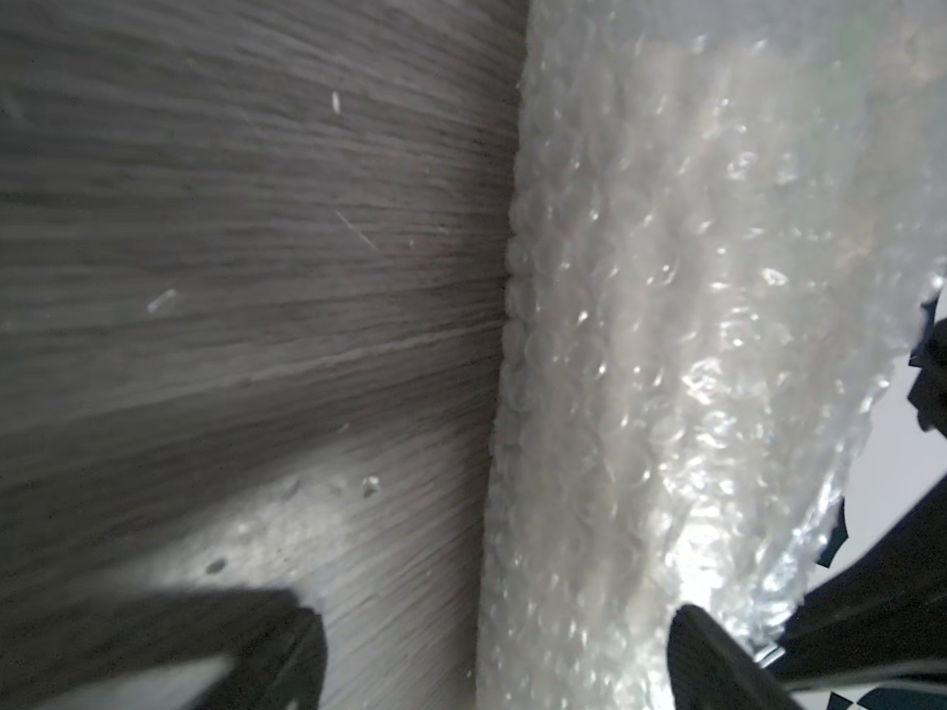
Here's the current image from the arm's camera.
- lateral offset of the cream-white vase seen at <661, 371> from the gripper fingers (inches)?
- 1.3 inches right
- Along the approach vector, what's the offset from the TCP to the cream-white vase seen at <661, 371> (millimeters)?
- Roughly 17 millimeters
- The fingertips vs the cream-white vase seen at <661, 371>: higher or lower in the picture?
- Lower
